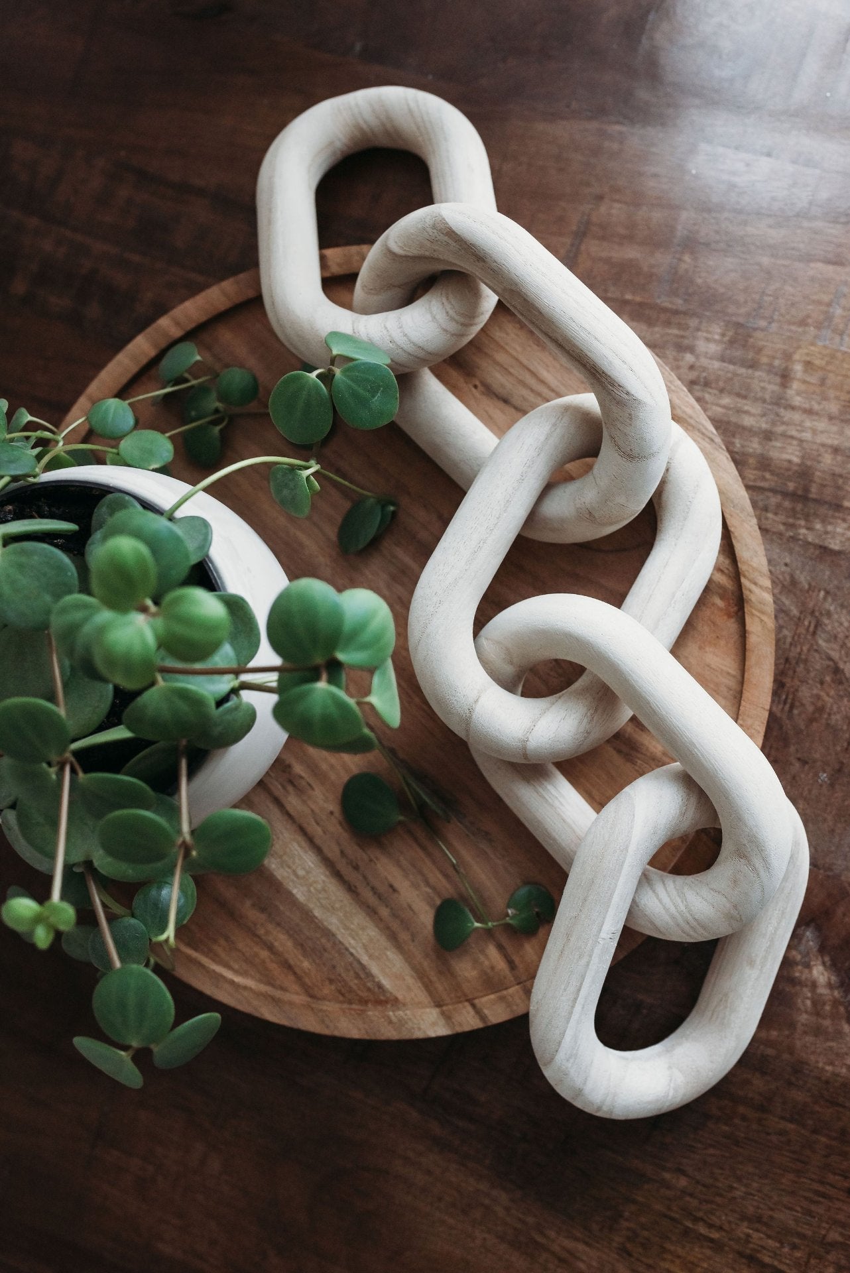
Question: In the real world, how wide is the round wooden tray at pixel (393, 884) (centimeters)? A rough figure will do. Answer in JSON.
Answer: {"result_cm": 31}

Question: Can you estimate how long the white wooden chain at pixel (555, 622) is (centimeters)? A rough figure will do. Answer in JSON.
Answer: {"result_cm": 40}

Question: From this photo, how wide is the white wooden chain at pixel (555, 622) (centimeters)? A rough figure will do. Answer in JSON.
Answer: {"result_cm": 12}

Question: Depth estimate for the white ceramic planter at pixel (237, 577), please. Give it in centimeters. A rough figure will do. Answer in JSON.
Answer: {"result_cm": 43}

